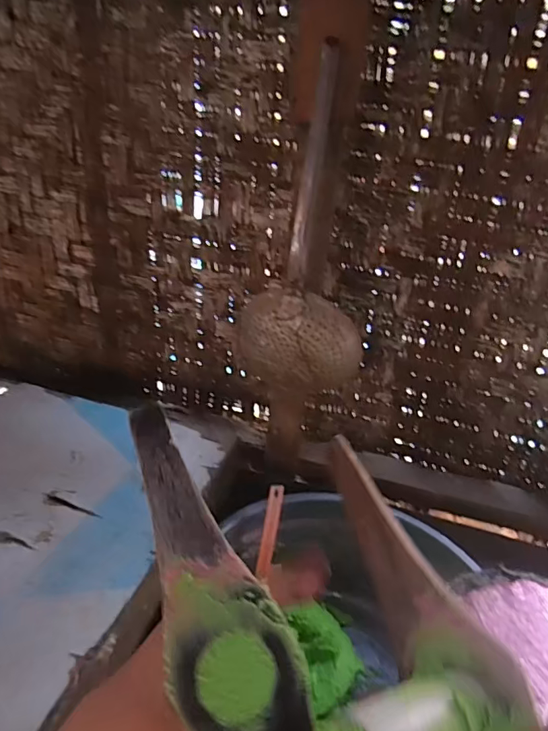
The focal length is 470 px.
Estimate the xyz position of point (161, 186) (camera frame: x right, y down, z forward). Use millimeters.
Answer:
(-191, -304, 801)

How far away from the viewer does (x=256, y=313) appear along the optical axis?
660 mm

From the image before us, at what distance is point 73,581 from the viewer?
1.602 ft

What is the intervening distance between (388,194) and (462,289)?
0.193m

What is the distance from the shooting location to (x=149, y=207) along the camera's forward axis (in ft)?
2.696

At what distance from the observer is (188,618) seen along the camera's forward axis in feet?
0.790

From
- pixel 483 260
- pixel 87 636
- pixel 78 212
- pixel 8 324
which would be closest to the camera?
pixel 87 636

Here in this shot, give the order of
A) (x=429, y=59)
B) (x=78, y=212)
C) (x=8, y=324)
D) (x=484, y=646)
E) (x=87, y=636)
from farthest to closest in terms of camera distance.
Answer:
(x=8, y=324)
(x=78, y=212)
(x=429, y=59)
(x=87, y=636)
(x=484, y=646)

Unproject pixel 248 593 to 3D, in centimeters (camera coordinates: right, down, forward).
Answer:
(-1.4, 12.1, 25.0)

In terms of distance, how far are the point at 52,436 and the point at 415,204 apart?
657 millimetres

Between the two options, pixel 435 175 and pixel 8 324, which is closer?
pixel 435 175

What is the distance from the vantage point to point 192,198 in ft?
2.606

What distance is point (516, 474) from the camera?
841mm

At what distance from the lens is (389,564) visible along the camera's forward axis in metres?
0.286

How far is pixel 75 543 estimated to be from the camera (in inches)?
20.86

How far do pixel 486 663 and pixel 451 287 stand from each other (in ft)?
2.054

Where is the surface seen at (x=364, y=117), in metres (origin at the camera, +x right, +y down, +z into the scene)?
(0.134, -0.368, 0.698)

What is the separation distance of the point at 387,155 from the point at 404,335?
293 millimetres

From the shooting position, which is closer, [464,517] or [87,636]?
[87,636]

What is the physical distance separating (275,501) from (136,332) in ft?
1.577

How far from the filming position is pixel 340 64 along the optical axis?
0.555m

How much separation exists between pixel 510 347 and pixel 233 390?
1.691 ft

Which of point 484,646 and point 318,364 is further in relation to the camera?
point 318,364
